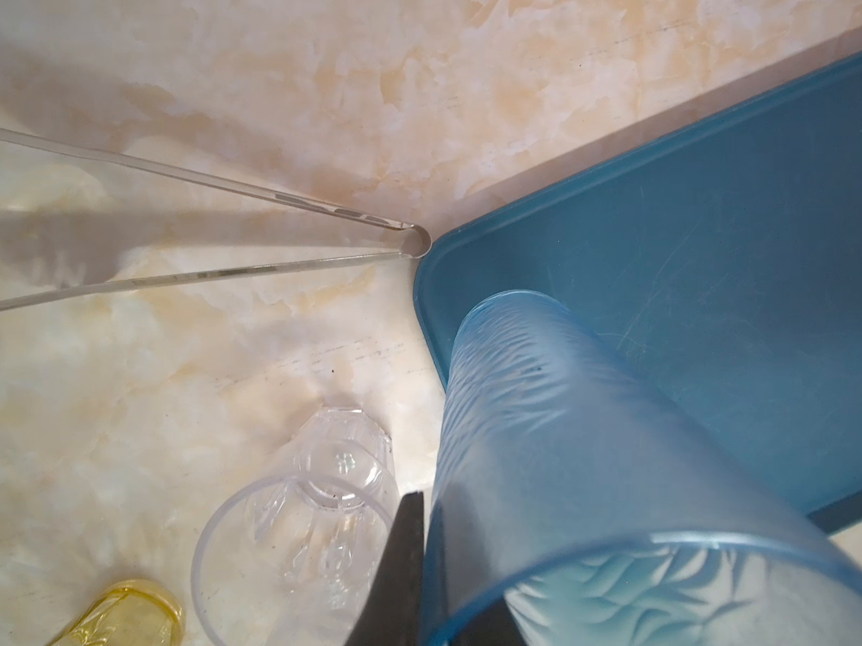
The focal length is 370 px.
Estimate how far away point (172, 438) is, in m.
0.217
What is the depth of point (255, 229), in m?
0.206
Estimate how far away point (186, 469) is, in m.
0.220
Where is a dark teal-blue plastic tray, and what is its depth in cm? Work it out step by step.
Pixel: (745, 251)
Edges: (666, 136), (835, 529)
Span in pixels = √((835 - 666)² + (529 - 136)²) = 428 px
Physical span ≈ 27.8 cm
Distance from the camera = focal length × physical span / span in pixels = 370 × 27.8 / 428 = 24.0 cm
